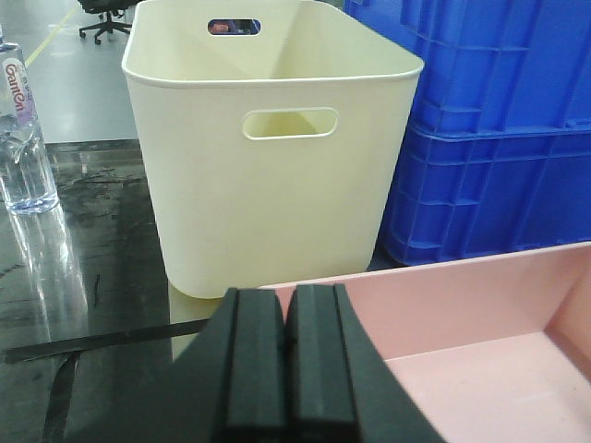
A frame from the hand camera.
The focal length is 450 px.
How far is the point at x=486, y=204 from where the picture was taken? approximately 0.492 metres
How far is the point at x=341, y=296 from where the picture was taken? approximately 0.100 metres
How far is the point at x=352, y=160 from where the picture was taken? approximately 0.396 metres
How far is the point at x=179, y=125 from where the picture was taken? approximately 0.343 metres
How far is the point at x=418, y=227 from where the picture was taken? approximately 0.494 metres
